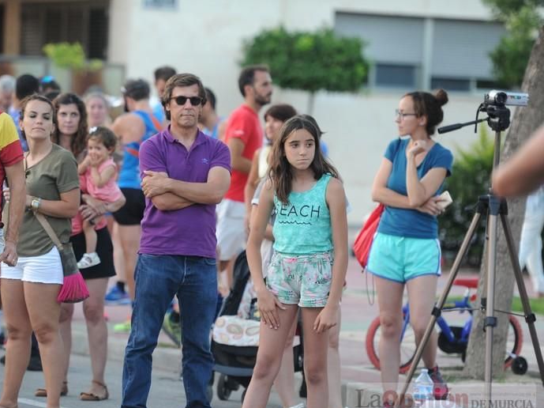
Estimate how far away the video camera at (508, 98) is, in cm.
1357.0
